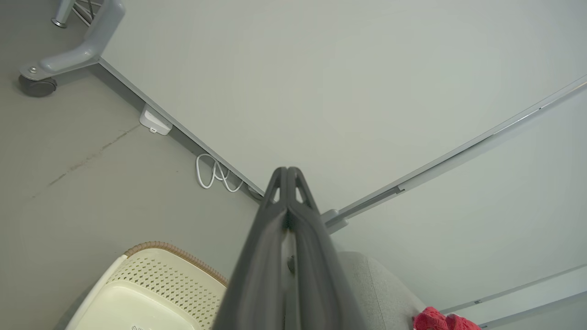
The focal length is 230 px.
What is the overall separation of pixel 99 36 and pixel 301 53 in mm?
546

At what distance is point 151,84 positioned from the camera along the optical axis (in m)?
0.65

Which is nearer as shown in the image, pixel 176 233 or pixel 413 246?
pixel 176 233

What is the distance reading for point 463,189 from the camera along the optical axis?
0.85 m

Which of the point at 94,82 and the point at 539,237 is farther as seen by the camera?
the point at 539,237

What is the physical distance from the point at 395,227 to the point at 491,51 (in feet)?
2.38

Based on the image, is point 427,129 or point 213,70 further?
point 427,129

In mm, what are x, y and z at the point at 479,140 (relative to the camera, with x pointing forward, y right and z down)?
(733, 620, -60)

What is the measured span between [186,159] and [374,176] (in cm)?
68.0

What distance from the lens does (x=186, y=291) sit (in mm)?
462

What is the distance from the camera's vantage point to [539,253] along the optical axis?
106.9 cm

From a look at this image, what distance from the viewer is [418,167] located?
2.645ft

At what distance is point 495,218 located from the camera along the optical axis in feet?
3.08

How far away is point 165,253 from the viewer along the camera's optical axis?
1.332ft

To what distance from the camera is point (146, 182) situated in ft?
1.99

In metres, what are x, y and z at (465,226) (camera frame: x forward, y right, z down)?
(0.973, 0.763, 0.307)

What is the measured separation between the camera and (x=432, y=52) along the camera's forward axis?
0.60m

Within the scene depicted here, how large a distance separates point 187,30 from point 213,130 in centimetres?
29.3

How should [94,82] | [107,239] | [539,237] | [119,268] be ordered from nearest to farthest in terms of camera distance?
[119,268]
[107,239]
[94,82]
[539,237]

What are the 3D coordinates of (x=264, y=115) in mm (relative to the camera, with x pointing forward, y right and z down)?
(705, -93, -133)

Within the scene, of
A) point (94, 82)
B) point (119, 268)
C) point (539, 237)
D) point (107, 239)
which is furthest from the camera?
point (539, 237)

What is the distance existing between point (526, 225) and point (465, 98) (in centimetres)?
77.6

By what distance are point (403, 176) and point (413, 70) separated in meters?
0.39
